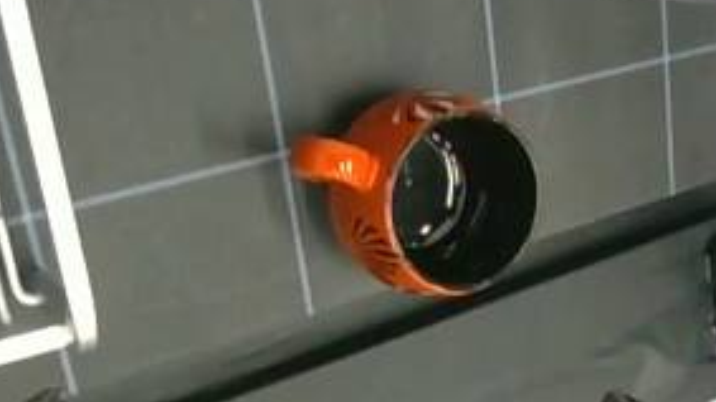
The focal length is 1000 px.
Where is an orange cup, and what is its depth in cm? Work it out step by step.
Position in the image: (433, 180)
Edges: (375, 106), (493, 280)
Span in the image = √((493 - 375)² + (280 - 106)²) = 210 px
True span ≈ 8.4 cm
Distance from the camera = focal length × true span / span in the image = 1000 × 8.4 / 210 = 40.0 cm
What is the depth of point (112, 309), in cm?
38.8
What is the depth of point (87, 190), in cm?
37.4
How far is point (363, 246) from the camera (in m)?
0.389
